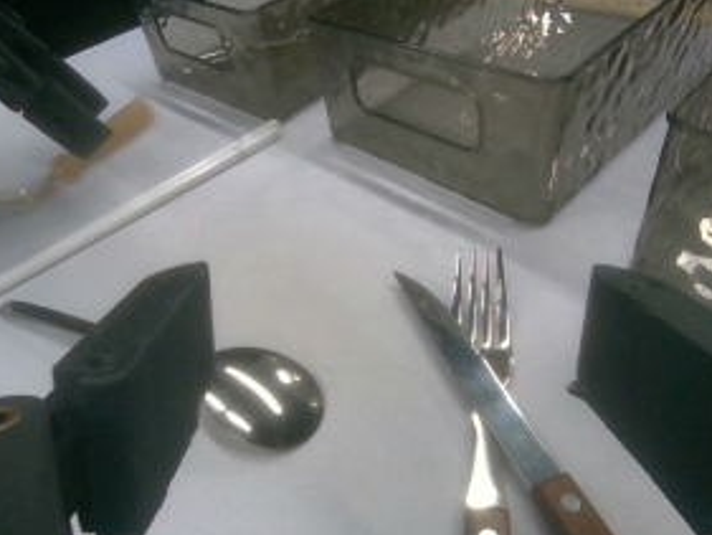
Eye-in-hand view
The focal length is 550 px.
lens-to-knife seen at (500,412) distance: 19.4 centimeters
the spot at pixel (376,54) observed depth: 27.1 centimeters
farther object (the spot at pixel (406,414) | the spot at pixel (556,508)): the spot at pixel (406,414)
